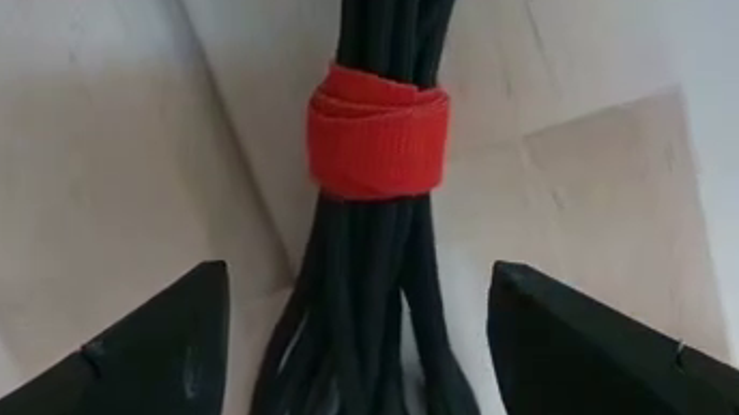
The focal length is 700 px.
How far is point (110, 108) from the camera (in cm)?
12.2
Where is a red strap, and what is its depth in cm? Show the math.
Position in the image: (379, 119)
Opposite edges: (309, 128), (445, 143)
Size in the image = sqrt((445 - 309)**2 + (143 - 128)**2) = 137 px
Physical size ~ 2.1 cm
Distance = focal length * physical size / size in the image = 700 * 2.1 / 137 = 10.7 cm
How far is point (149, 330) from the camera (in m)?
0.08
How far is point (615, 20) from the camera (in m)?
0.12
